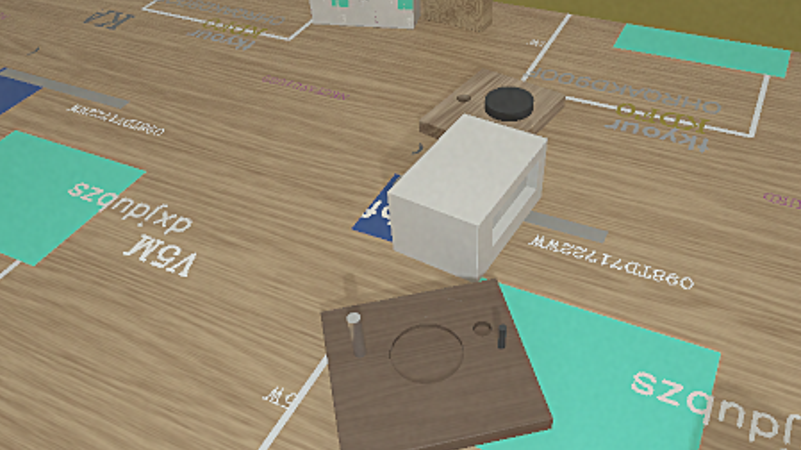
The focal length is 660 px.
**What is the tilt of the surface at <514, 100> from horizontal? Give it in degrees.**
about 0°

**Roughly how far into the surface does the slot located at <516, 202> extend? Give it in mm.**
about 7 mm

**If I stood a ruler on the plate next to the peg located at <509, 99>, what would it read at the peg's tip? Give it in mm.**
about 7 mm

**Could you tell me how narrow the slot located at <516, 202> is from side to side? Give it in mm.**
about 23 mm

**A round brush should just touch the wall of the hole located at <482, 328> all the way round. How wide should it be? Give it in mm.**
about 10 mm

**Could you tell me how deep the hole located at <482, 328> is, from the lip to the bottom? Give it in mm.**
about 4 mm

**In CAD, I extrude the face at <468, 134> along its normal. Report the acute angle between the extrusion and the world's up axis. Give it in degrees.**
about 0°

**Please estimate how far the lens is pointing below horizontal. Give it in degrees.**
about 42°

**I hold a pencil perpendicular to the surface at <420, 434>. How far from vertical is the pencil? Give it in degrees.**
about 0°

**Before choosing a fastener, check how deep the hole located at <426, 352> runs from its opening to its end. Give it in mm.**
about 3 mm

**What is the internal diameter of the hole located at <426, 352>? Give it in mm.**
about 39 mm

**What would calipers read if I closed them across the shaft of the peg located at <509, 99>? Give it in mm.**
about 36 mm

